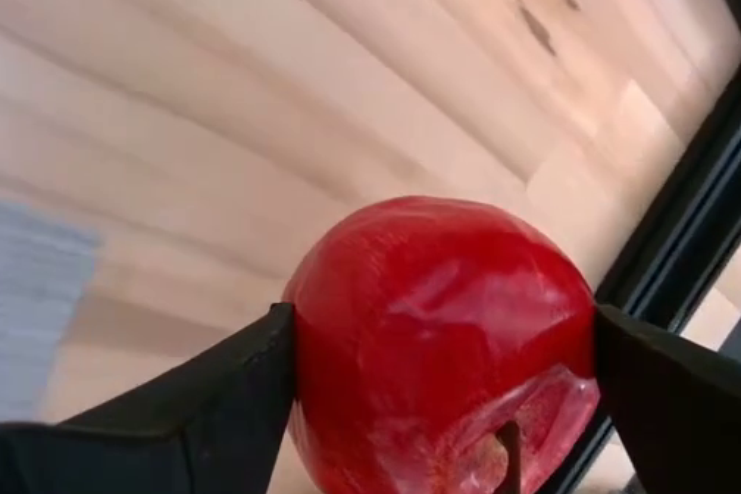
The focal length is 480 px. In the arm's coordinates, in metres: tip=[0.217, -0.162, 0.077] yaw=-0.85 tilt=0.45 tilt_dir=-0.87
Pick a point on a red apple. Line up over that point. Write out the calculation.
Red apple: pixel (440, 296)
Going straight down, the gripper lands at: (453, 321)
Error right in the picture ~ -0.012 m
Error up in the picture ~ 0.016 m
Picture right, in the arm's axes = (cos(yaw), sin(yaw)) = (cos(-0.85), sin(-0.85)) = (0.660, -0.751)
Picture up, in the arm's axes = (-sin(yaw), cos(yaw)) = (0.751, 0.660)
Move = error right * picture right + error up * picture up = -0.012 * (0.660, -0.751) + 0.016 * (0.751, 0.660) = (0.004, 0.020) m
New position = tip + move = (0.217, -0.162) + (0.004, 0.020) = (0.221, -0.142) m
Distance to move = sqrt(0.004**2 + 0.020**2) = 0.02040 m
Lined up to begin with (within 0.02 m)? 0.02040 >= 0.02, so no
